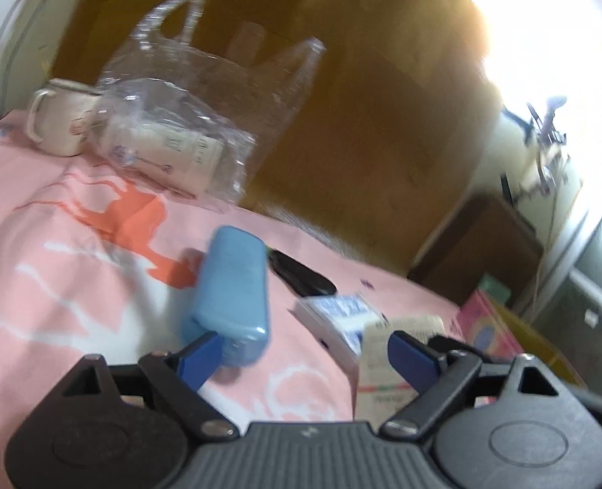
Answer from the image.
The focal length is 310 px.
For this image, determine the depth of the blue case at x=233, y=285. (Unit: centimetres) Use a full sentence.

The blue case at x=233, y=285 appears at a camera distance of 20.0cm.

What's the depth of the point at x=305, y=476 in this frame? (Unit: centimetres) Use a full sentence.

The depth of the point at x=305, y=476 is 4.4cm.

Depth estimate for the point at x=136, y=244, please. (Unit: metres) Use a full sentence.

Along the camera's viewing axis, the point at x=136, y=244 is 0.223m out.

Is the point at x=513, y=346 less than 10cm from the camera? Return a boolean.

False

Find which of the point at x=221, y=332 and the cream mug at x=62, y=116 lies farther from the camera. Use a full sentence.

Of the point at x=221, y=332 and the cream mug at x=62, y=116, the one with the larger depth is the cream mug at x=62, y=116.

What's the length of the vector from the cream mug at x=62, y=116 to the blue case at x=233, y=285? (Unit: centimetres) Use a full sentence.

distance from the cream mug at x=62, y=116 to the blue case at x=233, y=285 is roughly 31.0cm

